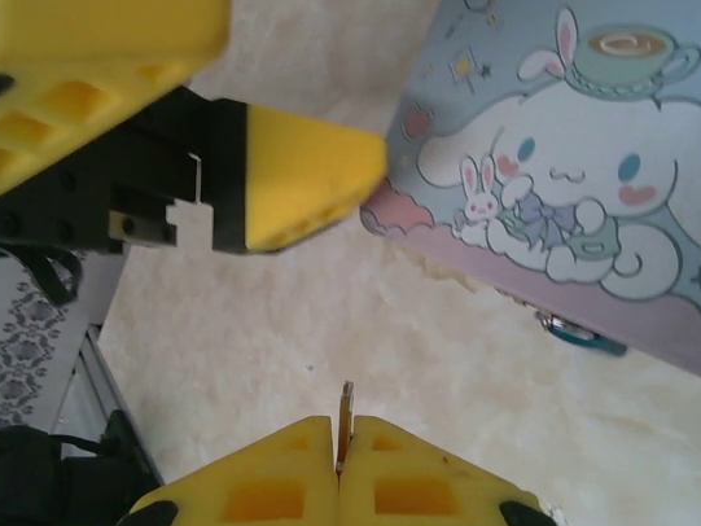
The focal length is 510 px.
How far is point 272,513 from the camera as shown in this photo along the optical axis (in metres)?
0.07

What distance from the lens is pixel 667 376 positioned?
0.627 feet

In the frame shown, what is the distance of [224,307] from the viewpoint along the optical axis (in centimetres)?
44.8

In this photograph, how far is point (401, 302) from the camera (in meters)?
0.30

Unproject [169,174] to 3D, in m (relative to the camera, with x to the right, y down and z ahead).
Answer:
(-0.068, -0.033, 0.188)

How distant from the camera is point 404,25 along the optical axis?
13.99 inches

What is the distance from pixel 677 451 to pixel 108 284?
0.71m

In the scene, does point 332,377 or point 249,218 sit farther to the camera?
point 332,377

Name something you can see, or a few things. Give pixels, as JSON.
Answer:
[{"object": "key", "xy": [347, 410]}]

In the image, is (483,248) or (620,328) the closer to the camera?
(620,328)

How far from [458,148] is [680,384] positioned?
118mm

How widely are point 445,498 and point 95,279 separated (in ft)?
2.42

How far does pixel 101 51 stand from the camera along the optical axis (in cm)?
7.9

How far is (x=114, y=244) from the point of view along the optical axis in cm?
17.7

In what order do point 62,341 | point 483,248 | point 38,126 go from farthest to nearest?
point 62,341, point 483,248, point 38,126

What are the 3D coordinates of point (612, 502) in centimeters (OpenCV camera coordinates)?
(9.9, 9.0, 19.5)

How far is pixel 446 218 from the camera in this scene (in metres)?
0.19

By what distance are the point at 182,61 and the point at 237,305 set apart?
36.0 cm
